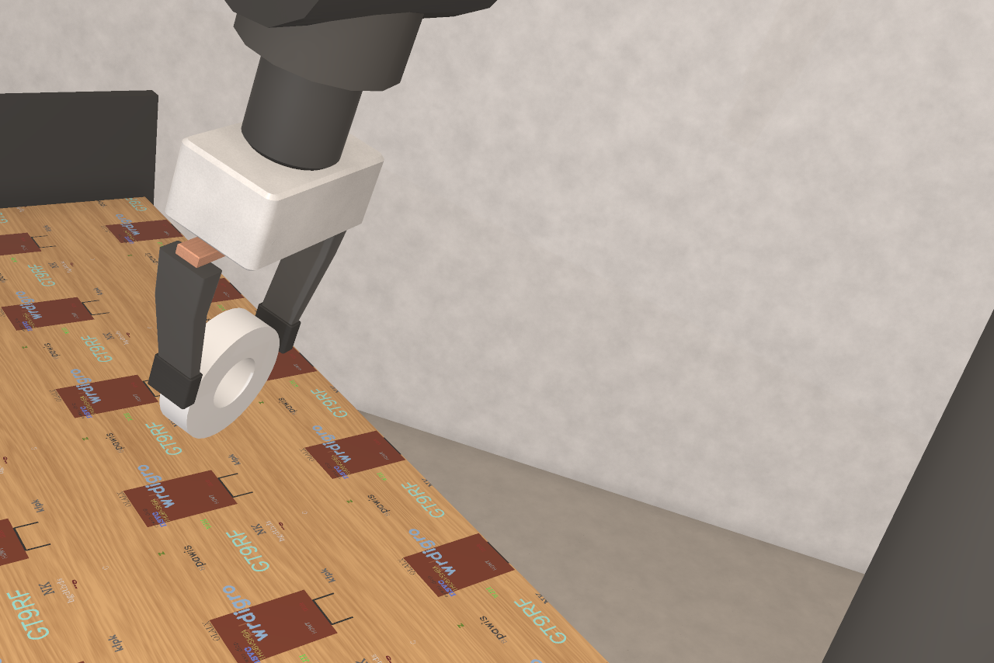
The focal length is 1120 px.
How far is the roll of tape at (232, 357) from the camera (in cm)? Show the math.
Physical size ≈ 6.9 cm
Edges: (185, 430), (258, 318)
Apparent size = √((258 − 185)² + (430 − 318)²) = 134 px
Distance = focal length × physical size / apparent size = 1120 × 6.9 / 134 = 57.7 cm
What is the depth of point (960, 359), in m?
2.301
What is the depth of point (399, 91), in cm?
241.6
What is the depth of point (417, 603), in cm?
86.2
